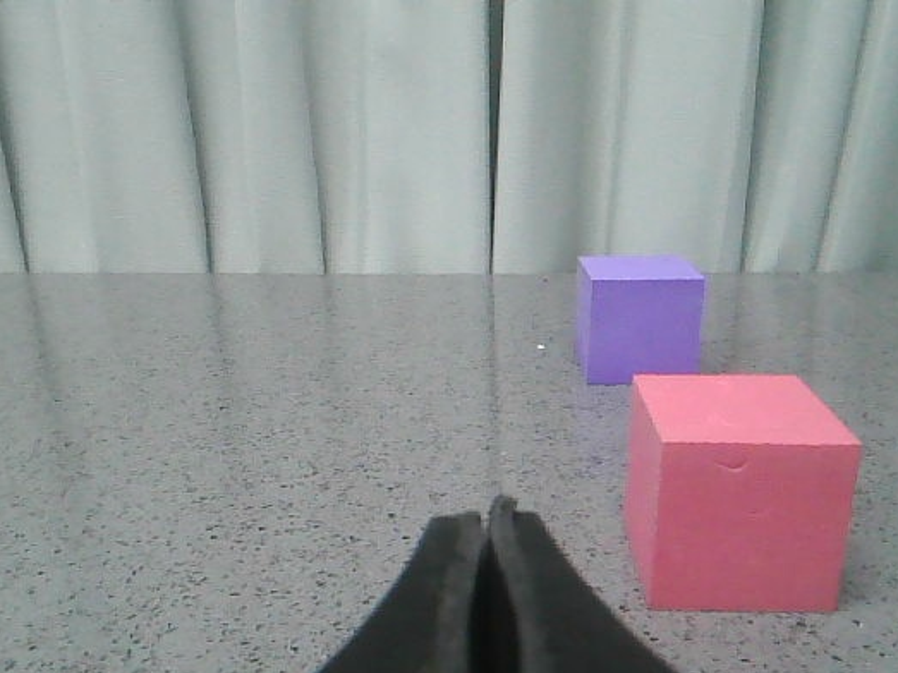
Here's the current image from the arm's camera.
Q: Suppose the right side of the image were blacked out. Would the purple cube at (639, 308) be hidden?
A: Yes.
Q: Pulled directly away from the camera, would the purple cube at (639, 308) lead the way ahead of the pink-red cube at (742, 459)?
A: Yes.
Q: To set a sponge in the same half of the image as the purple cube at (639, 308), should the robot put it in the right or left half?
A: Right.
Q: Suppose one were moved onto the camera's line of sight to the other, both keeping their distances. Which of the purple cube at (639, 308) or the pink-red cube at (742, 459) would do the blocking?
A: The pink-red cube.
Q: To hold on to the pink-red cube at (742, 459) for as long as possible while panning, which way should the camera go, left or right?
A: Right.
Q: Using screen coordinates where y increases downward, is the dy needed to move a cursor from the purple cube at (639, 308) to the pink-red cube at (742, 459) negative or positive?
A: Positive.
